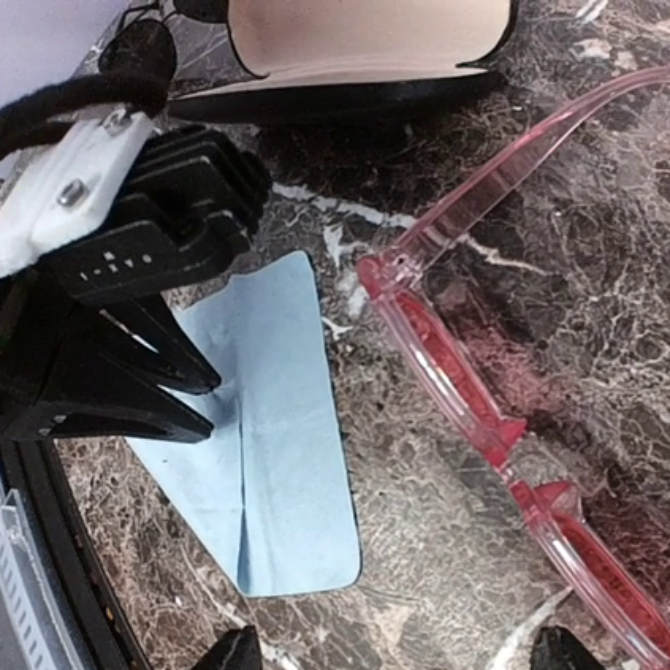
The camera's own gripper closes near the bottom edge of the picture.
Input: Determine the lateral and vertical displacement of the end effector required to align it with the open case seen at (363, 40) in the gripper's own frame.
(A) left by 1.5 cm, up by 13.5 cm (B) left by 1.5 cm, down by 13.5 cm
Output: A
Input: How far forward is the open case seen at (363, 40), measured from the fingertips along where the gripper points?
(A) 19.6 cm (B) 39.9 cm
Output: A
